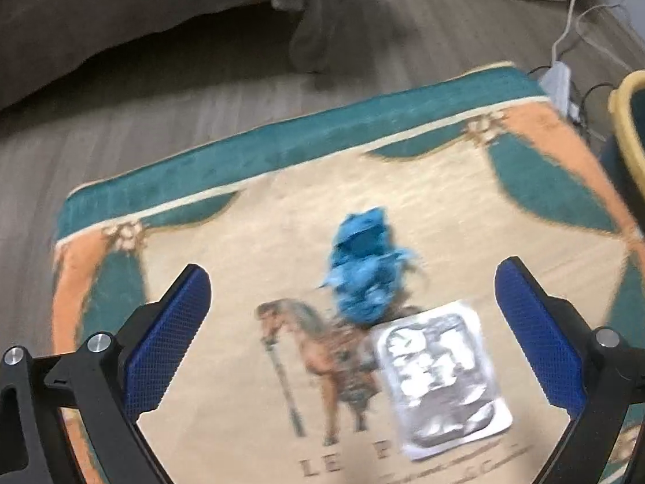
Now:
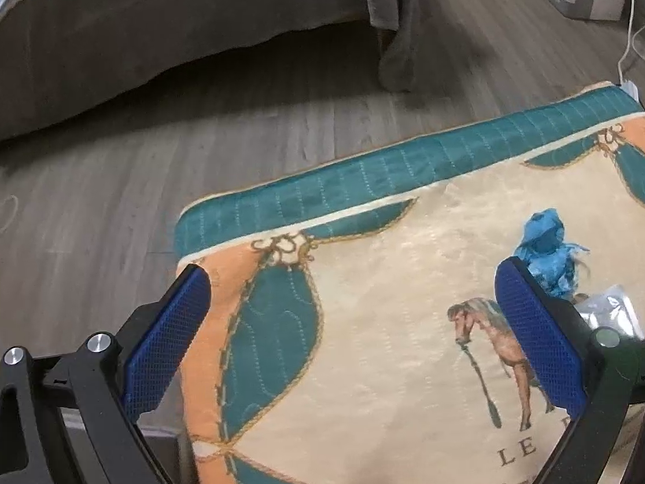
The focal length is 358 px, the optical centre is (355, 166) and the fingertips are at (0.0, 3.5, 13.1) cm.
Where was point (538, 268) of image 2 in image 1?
[341, 275]
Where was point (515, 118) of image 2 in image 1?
[368, 105]
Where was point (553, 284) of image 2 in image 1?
[358, 296]
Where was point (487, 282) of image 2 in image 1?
[302, 283]
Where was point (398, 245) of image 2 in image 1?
[219, 237]
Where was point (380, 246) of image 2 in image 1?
[203, 238]
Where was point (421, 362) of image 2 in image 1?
[226, 357]
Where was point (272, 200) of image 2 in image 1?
[123, 189]
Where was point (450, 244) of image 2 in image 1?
[269, 238]
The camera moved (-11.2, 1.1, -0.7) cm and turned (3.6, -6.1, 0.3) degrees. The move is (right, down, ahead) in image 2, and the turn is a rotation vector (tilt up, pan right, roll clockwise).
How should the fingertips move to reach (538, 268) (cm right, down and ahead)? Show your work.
Same point in image 1: (341, 275)
Lens distortion: too large to triangulate
Estimated depth ≈ 21.5 cm
Right of the camera ≈ 12.6 cm
Down from the camera ≈ 7.0 cm
From the fingertips = (right, down, depth) - fingertips = (12.6, 7.0, 21.5) - (0.0, 3.5, 13.1) = (12.6, 3.5, 8.4) cm
Would the fingertips close on that exact spot? no
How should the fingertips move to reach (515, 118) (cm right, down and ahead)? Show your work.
Same point in image 1: (368, 105)
Lens distortion: too large to triangulate
Estimated depth ≈ 32.2 cm
Right of the camera ≈ 15.6 cm
Down from the camera ≈ -4.6 cm
From the fingertips = (right, down, depth) - fingertips = (15.6, -4.6, 32.2) - (0.0, 3.5, 13.1) = (15.6, -8.1, 19.1) cm
Would the fingertips close on that exact spot? no
